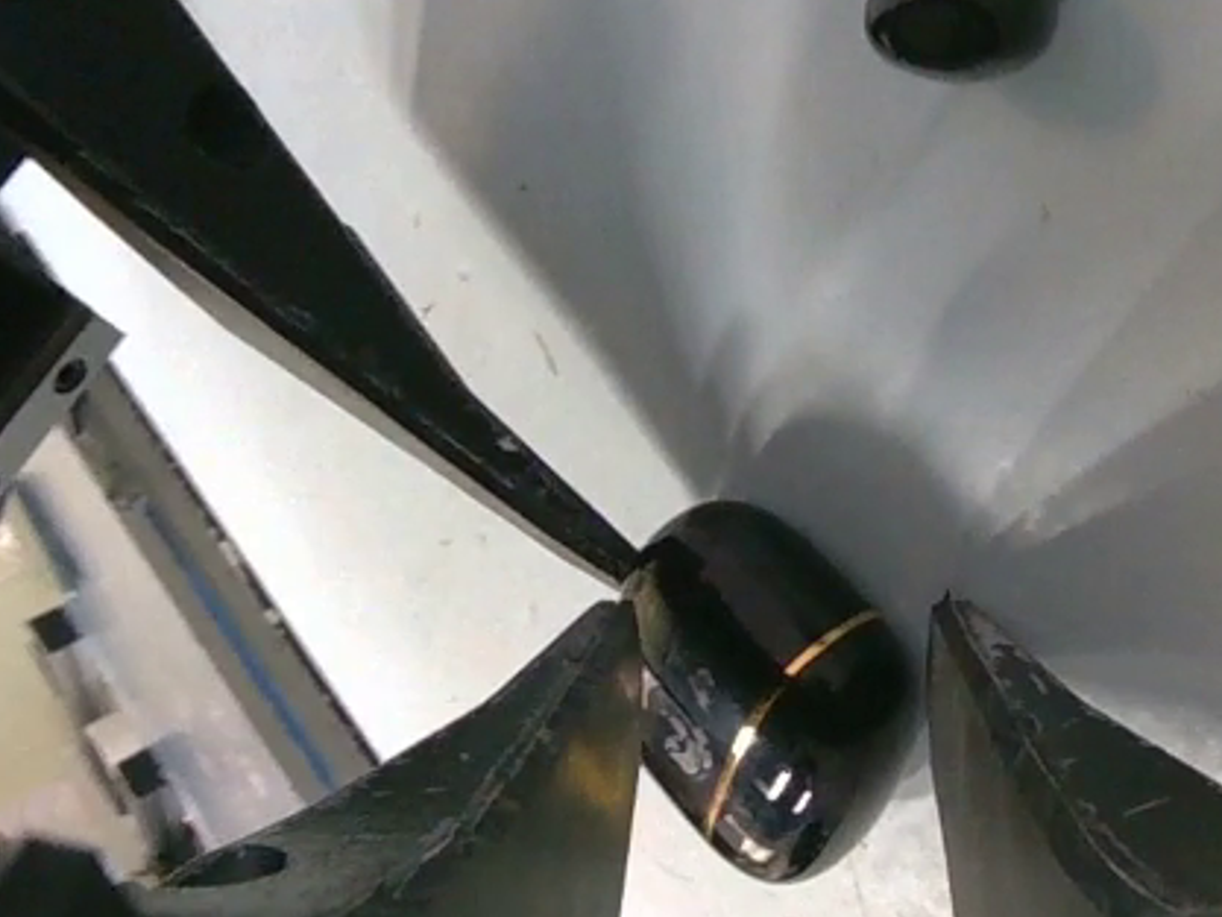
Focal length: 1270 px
<question>Determine the physical width of the black charging case seen at <763, 692>.
a: 4.2 centimeters b: 6.2 centimeters</question>
<answer>a</answer>
<question>How far away from the viewer does the black charging case seen at <763, 692> sit?
a: 20.3 centimeters b: 28.5 centimeters c: 14.5 centimeters d: 40.0 centimeters</question>
<answer>c</answer>
